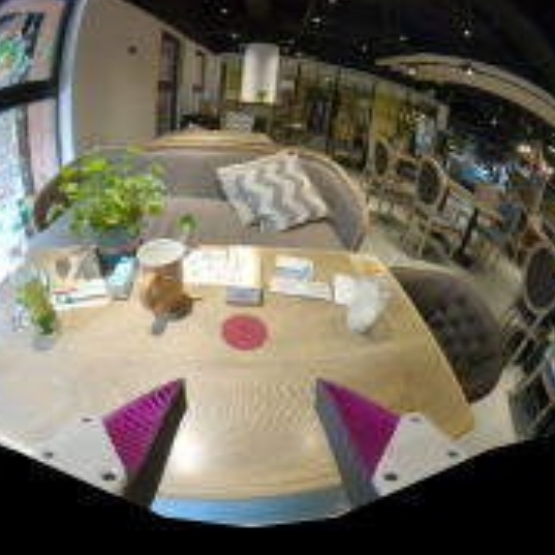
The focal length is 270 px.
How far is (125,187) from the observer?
1.709 ft

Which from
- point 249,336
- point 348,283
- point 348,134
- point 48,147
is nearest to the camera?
point 249,336

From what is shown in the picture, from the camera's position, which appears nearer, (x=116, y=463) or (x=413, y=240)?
(x=116, y=463)

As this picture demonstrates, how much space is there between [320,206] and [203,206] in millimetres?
646

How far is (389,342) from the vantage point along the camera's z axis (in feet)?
1.815

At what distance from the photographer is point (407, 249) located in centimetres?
263.6

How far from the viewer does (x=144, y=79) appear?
2185 mm

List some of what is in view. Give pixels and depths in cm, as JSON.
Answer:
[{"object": "dark chair", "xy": [466, 324], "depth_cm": 82.1}, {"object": "white cup", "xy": [162, 268], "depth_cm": 45.0}, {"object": "red coaster", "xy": [243, 330], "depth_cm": 52.5}, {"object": "striped cushion", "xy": [271, 190], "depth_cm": 134.2}, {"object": "potted green plant", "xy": [113, 209], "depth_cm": 50.6}, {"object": "round wooden table", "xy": [230, 395], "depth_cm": 40.7}]

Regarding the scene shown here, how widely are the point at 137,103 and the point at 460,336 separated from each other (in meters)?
3.387

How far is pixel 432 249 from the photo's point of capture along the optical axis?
2.778 meters

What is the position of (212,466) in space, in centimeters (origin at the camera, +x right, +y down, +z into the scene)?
(-8.5, 26.7, 30.4)

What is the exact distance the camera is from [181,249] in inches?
19.41

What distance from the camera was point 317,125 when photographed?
5433 mm

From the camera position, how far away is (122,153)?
51.38 inches

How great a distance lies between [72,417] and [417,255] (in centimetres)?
287.5

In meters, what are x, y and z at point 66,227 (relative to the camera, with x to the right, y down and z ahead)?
(-1.076, -0.264, 1.064)

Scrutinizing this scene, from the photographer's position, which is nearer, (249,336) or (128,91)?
(249,336)

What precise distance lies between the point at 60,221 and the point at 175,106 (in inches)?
145.98
